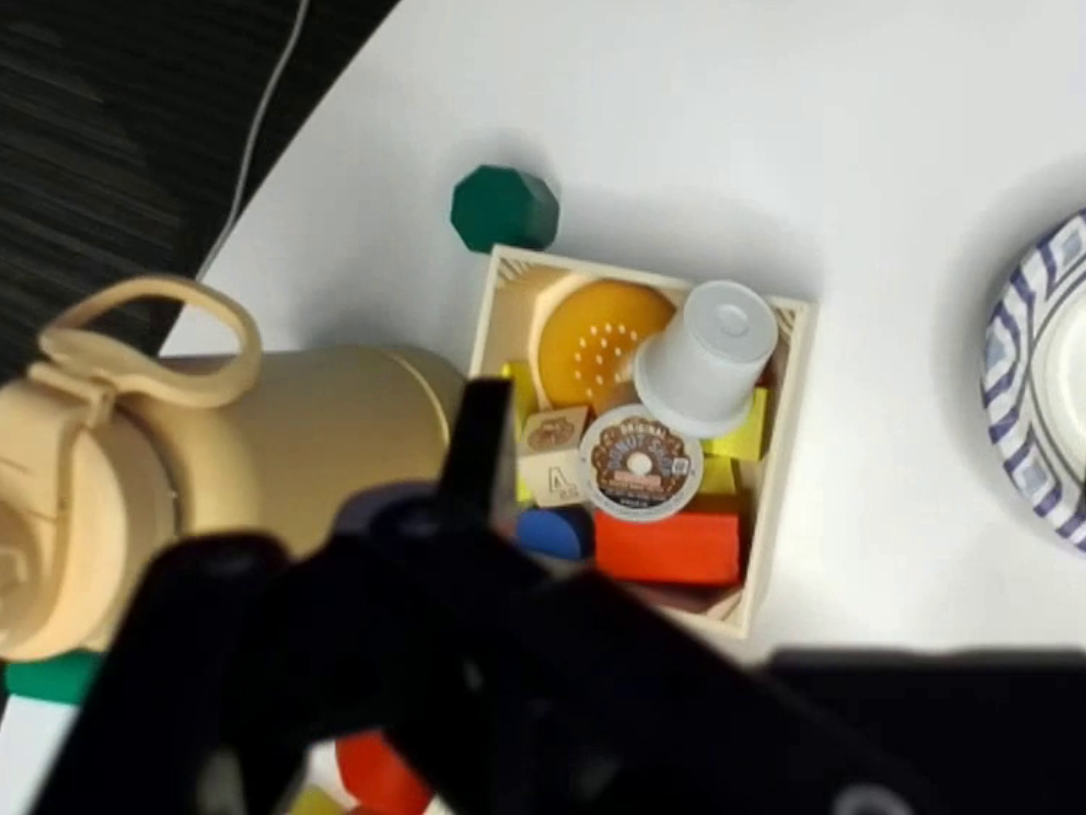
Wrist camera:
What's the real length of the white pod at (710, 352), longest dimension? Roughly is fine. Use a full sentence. The overall length of the white pod at (710, 352) works out to 6 centimeters.
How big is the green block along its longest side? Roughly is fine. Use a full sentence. The actual length of the green block is close to 5 centimeters.
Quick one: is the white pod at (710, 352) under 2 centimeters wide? No.
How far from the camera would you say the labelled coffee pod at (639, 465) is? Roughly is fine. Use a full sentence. The labelled coffee pod at (639, 465) is at a depth of 42 centimeters.
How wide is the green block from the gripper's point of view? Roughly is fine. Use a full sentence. From the image, the width of the green block is estimated at 3 centimeters.
